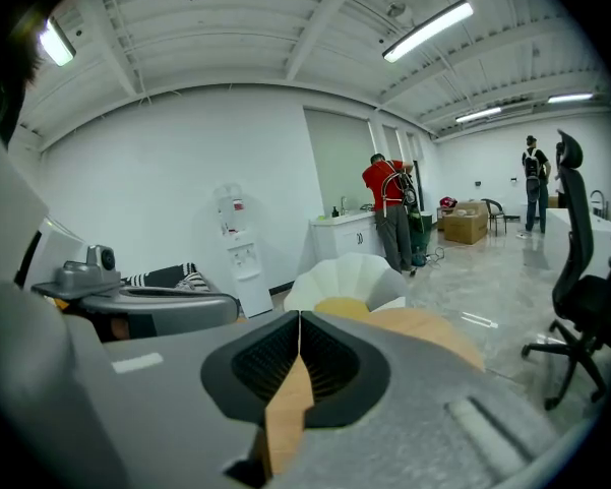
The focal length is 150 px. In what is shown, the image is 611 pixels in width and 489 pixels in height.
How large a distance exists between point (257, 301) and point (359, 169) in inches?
93.31

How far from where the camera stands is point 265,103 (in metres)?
1.457

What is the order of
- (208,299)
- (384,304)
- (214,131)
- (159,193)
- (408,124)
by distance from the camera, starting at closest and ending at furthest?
(208,299) < (384,304) < (159,193) < (214,131) < (408,124)

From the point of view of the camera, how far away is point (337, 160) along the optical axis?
2052mm

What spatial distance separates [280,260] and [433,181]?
431.0cm

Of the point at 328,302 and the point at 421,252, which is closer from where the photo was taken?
the point at 328,302

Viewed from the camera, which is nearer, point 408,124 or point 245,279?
point 245,279

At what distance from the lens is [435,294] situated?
1171 mm

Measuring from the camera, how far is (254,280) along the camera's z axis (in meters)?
1.389

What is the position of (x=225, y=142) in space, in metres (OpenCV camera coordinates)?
(-0.880, -1.112, 1.361)

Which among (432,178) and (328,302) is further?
(432,178)

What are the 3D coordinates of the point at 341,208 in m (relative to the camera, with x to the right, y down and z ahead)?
(0.501, -0.496, 2.086)

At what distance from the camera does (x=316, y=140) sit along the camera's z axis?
1885 millimetres

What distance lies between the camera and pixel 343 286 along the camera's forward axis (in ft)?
4.100

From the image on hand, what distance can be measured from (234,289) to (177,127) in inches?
76.82

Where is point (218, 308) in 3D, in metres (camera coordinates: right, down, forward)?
(-0.060, 0.045, 0.095)

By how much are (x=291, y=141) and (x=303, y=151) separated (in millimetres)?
200

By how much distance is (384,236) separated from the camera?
1678 millimetres

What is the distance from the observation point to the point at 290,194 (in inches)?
69.09

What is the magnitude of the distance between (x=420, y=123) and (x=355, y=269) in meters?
4.141

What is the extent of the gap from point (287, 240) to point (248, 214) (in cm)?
53.9

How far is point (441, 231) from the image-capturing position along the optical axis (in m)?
2.798

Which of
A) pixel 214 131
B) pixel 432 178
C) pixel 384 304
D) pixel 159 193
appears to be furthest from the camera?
pixel 432 178
